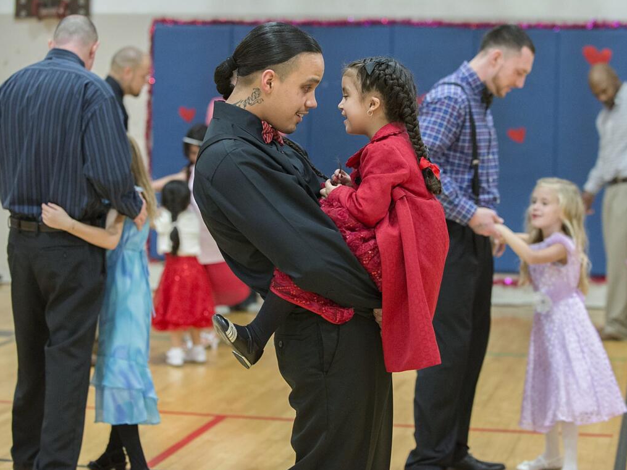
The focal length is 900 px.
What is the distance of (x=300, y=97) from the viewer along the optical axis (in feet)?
7.22

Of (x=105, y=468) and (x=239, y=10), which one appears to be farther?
(x=239, y=10)

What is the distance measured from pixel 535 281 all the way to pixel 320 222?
2194 millimetres

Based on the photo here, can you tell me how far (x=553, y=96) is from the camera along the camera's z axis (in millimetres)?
8369

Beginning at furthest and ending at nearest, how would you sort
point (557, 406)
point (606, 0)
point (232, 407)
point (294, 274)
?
point (606, 0)
point (232, 407)
point (557, 406)
point (294, 274)

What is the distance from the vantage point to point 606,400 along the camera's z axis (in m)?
3.72

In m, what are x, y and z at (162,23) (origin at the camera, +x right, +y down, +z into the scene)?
(-1.51, -2.11, 9.01)

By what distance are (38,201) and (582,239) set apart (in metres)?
2.31

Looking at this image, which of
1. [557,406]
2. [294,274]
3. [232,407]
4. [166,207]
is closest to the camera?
[294,274]

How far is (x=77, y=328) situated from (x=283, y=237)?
5.03ft

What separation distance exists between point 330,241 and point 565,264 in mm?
2197

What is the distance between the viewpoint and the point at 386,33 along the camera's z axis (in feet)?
28.3

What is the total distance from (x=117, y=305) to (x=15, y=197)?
622 mm

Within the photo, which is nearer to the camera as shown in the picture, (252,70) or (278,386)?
(252,70)

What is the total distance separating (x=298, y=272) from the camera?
2.03 metres

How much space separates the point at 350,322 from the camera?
2167mm

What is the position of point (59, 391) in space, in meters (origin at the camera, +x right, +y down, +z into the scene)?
(-0.91, 0.56, 3.25)

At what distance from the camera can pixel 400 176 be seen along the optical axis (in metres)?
2.20

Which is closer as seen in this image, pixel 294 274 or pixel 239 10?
pixel 294 274

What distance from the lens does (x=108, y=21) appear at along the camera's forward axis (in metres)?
9.25

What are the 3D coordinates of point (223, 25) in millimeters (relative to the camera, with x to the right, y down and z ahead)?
(-882, -2069, 8867)

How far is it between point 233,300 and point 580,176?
3.66 m

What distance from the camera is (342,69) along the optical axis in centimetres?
242
